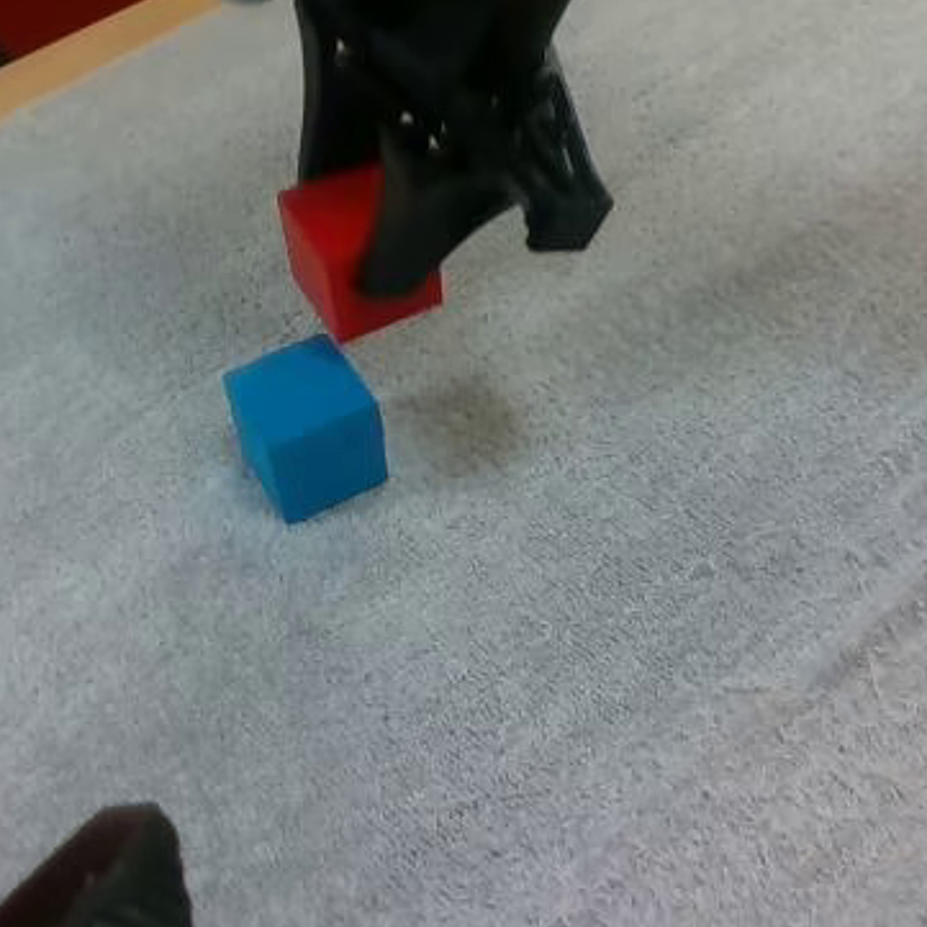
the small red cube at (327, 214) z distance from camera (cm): 46.6
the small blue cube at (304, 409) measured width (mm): 48
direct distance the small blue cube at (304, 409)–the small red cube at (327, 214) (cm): 6.2
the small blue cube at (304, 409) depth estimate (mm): 485
